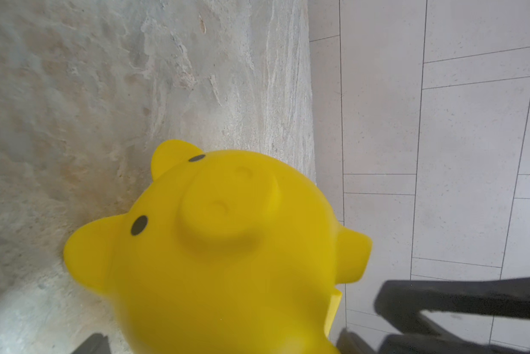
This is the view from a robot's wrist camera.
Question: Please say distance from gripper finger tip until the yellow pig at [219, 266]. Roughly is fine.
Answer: Approximately 3 centimetres

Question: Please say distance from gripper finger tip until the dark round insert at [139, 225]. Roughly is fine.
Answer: Approximately 5 centimetres

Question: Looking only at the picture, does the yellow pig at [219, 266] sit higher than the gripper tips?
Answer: Yes

